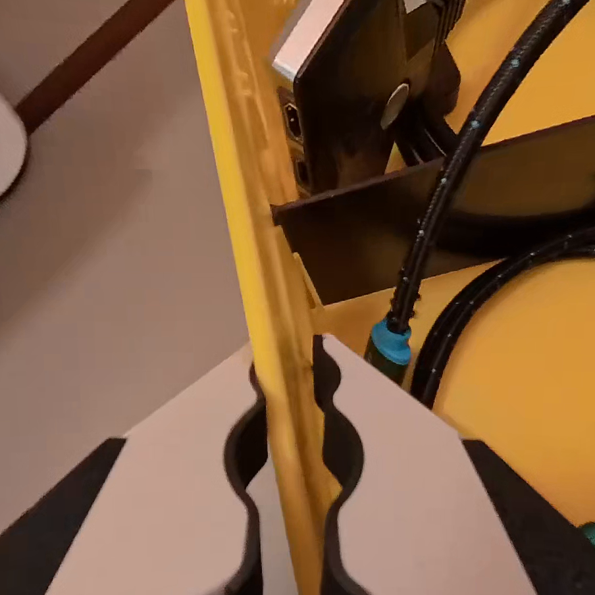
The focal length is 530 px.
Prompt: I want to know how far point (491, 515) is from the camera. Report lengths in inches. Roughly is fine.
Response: about 3 in

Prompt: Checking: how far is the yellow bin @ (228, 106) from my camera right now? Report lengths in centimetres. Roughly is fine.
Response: about 14 cm

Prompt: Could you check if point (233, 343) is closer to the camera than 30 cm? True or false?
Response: true

